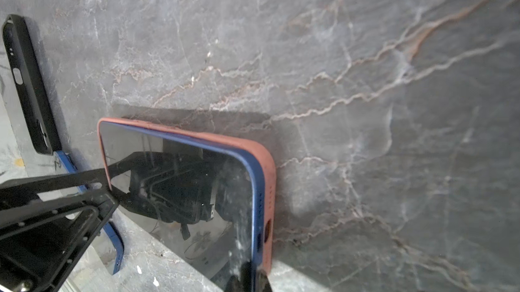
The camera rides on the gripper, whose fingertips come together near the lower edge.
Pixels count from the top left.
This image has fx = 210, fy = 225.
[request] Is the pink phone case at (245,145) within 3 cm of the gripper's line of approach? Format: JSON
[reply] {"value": false}
